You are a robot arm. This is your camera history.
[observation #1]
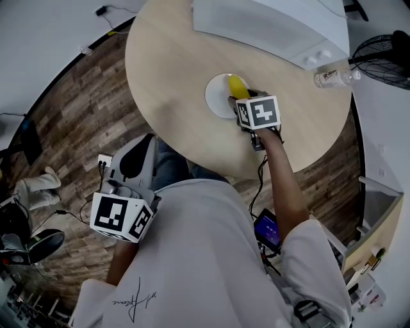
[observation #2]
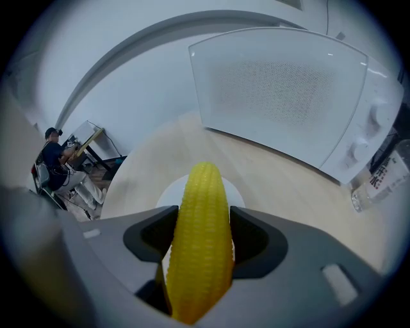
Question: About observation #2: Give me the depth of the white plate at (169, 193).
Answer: ~0.187 m.

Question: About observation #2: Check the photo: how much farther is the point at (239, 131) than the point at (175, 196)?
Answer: ~0.071 m.

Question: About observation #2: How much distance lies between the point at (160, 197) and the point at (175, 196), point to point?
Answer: ~0.033 m.

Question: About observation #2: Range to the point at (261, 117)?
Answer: ~0.187 m.

